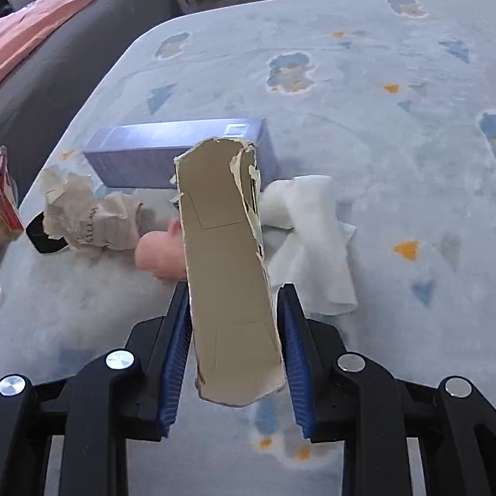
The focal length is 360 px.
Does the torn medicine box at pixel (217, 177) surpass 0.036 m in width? No
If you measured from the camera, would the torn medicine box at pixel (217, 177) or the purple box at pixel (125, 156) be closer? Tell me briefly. That's the torn medicine box.
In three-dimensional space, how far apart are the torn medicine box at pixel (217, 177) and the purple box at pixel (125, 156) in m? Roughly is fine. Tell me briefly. About 0.18 m, straight-line.
